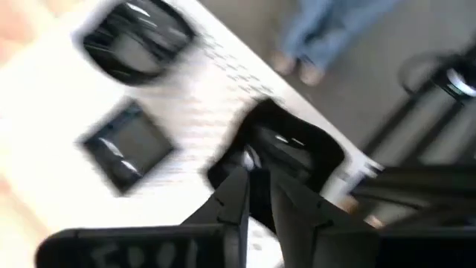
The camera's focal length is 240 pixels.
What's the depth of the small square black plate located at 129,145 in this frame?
21.4 cm.
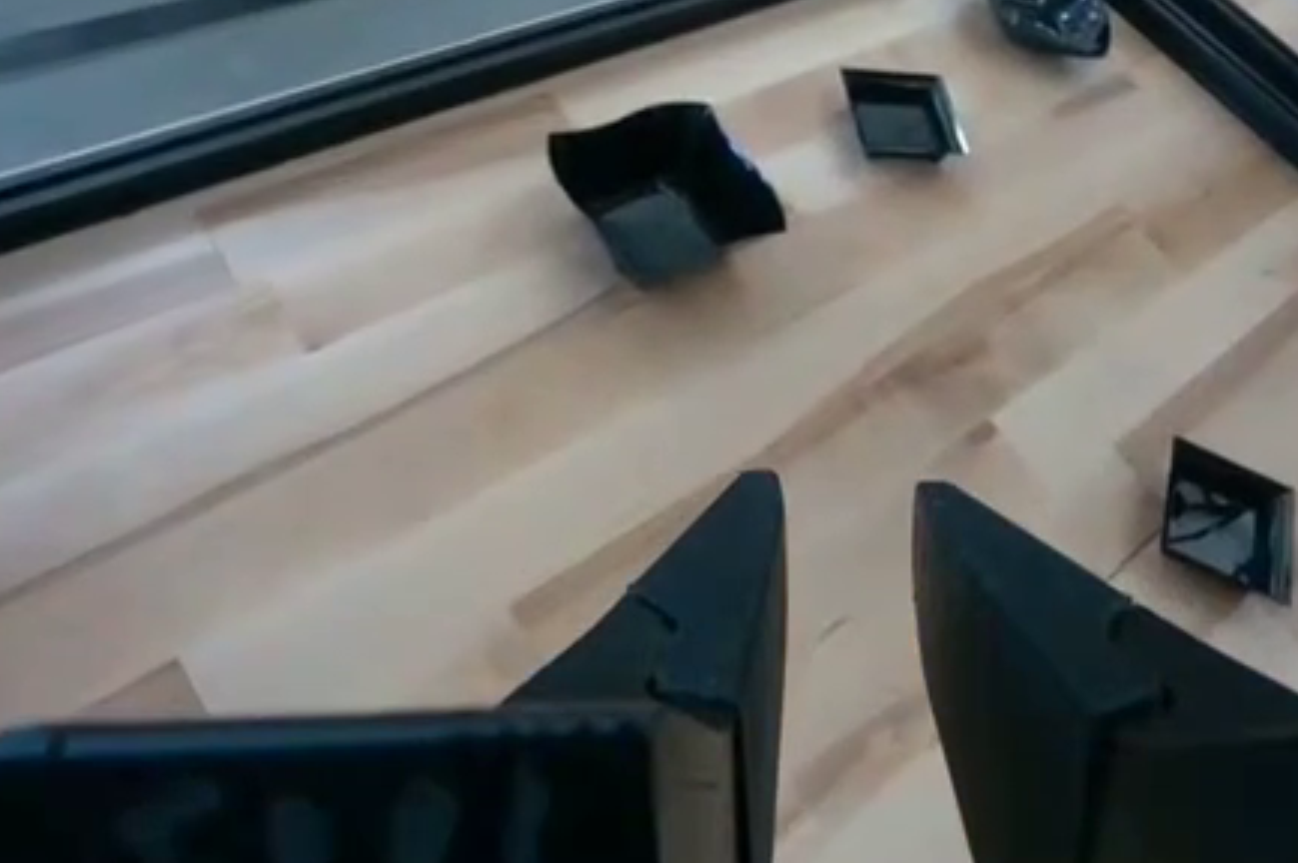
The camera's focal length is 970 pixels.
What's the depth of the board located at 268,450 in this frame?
36.1 cm.
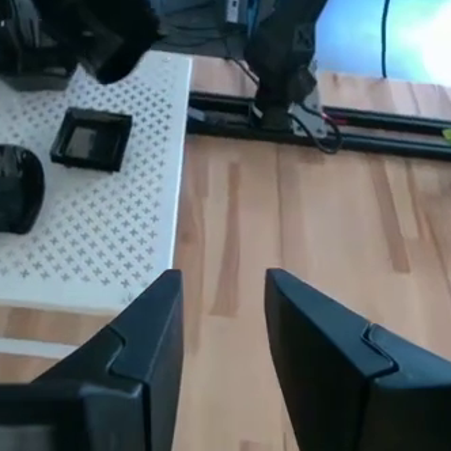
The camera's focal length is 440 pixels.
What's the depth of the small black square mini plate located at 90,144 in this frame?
40.8 cm.
